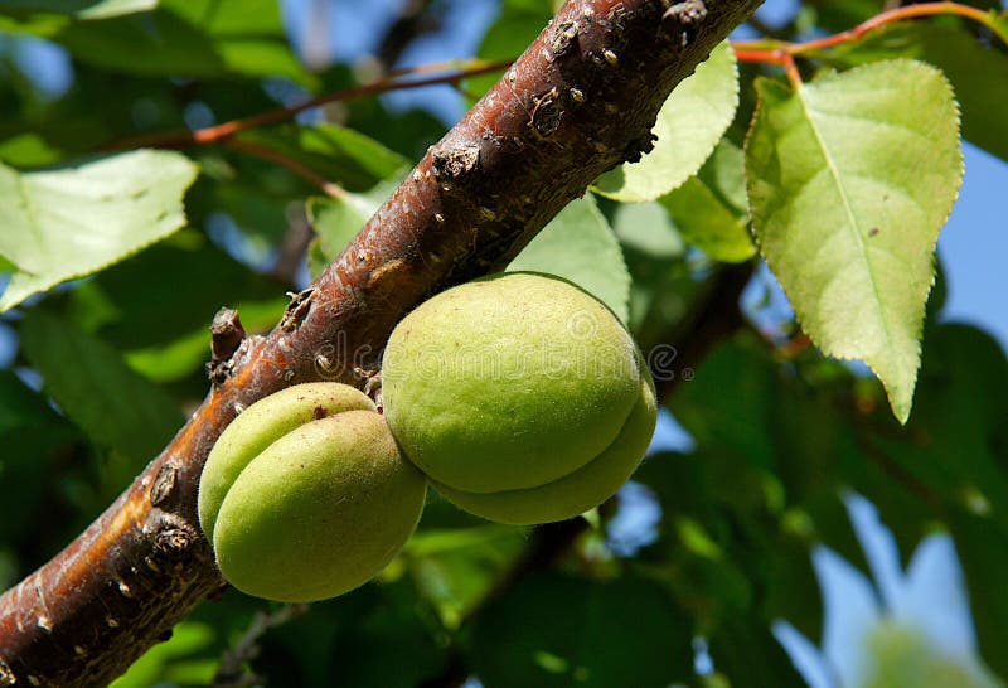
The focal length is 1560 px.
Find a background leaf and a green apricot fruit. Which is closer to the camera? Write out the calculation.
Background leaf: pixel (857, 207), depth ≈ 26.3 cm
Green apricot fruit: pixel (518, 396), depth ≈ 21.8 cm
Compare the depths: 21.8 < 26.3
Answer: green apricot fruit
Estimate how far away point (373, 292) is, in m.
0.24
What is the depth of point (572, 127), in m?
0.23
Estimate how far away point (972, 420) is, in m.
0.38
